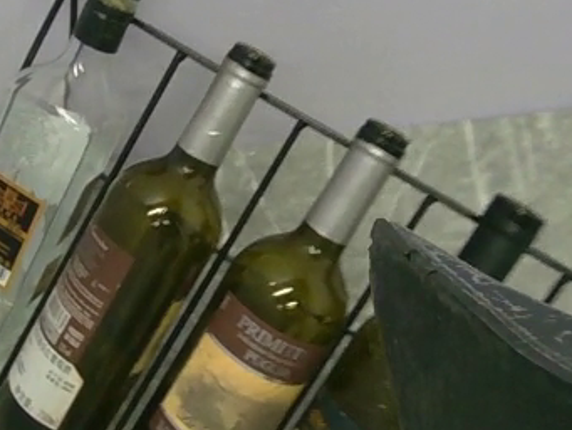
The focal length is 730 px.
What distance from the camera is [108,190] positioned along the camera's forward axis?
17.47 inches

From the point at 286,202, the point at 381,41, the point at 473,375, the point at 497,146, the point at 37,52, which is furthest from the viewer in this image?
the point at 497,146

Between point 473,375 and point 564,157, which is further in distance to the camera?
point 564,157

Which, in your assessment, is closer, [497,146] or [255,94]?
[255,94]

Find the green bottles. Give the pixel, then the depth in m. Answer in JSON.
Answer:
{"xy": [274, 330], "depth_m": 0.404}

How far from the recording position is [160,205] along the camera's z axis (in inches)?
16.19

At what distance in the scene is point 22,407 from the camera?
1.440ft

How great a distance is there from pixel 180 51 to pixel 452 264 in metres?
0.338

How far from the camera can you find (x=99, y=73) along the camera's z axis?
0.427 m

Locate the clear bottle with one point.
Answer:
[29,185]

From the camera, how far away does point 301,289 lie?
1.346 feet

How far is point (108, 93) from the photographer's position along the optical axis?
1.425 feet

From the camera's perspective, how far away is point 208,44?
0.533 meters

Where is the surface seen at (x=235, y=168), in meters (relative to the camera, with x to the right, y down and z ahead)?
(-0.047, -0.042, 0.646)

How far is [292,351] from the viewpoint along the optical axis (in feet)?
1.340

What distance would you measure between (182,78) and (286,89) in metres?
0.100

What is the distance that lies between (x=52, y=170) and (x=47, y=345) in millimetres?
105

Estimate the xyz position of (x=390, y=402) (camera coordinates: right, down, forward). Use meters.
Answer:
(0.054, 0.099, 0.408)

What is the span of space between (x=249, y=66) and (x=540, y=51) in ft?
1.259
